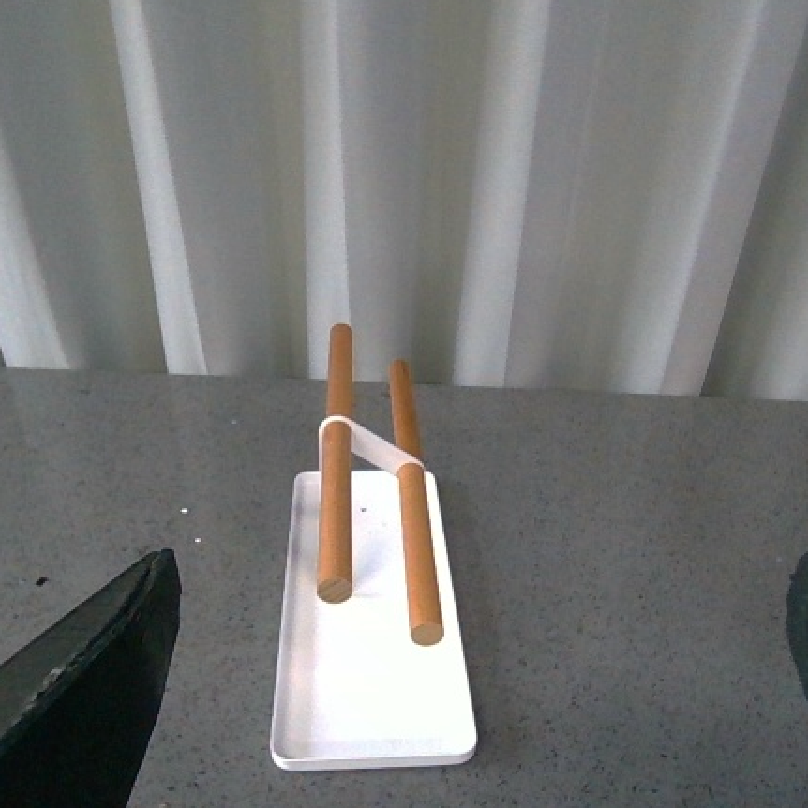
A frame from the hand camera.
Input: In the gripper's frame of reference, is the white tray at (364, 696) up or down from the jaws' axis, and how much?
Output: Down 0.270 m
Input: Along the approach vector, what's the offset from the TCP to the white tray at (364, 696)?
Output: 0.208 m
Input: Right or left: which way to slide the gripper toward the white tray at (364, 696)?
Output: Left
